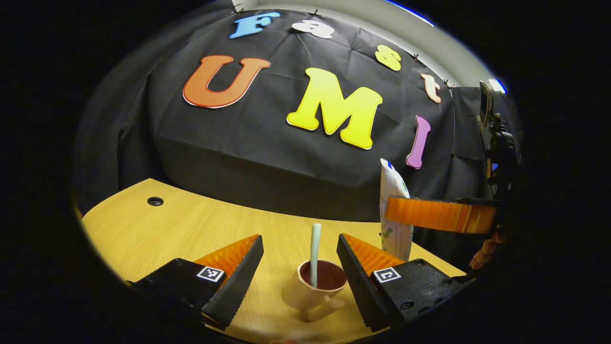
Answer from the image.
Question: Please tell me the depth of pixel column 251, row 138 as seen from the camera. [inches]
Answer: roughly 17.7 in

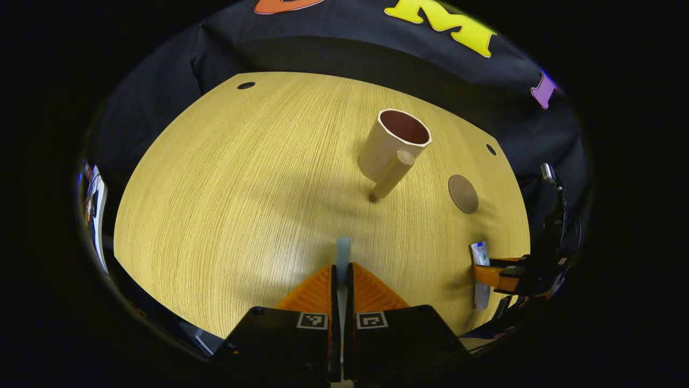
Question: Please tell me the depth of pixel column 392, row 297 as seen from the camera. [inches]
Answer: roughly 3.2 in

